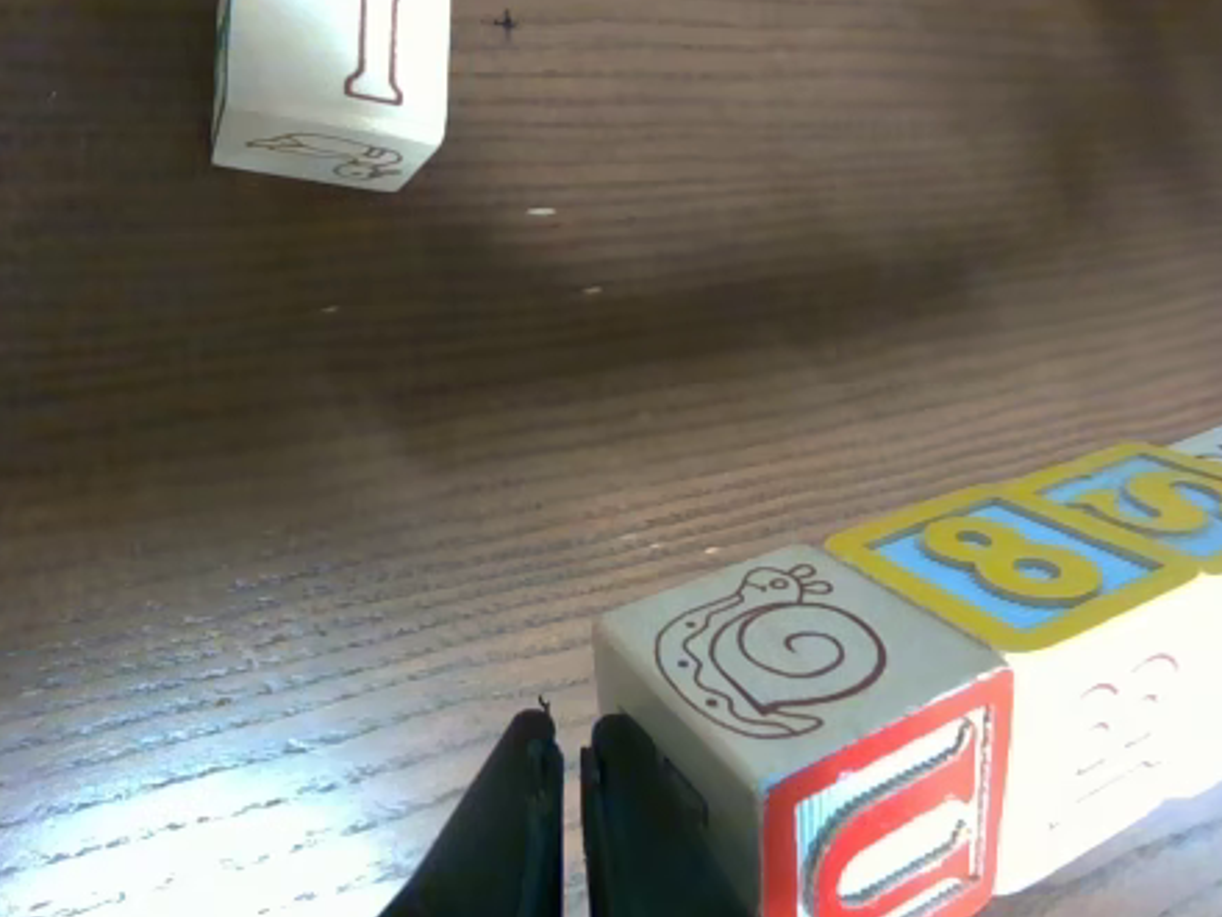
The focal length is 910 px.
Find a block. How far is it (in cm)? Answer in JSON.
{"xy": [337, 4], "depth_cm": 12.5}
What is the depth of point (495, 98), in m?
0.165
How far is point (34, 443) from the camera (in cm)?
13.2
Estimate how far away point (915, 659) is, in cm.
8.2
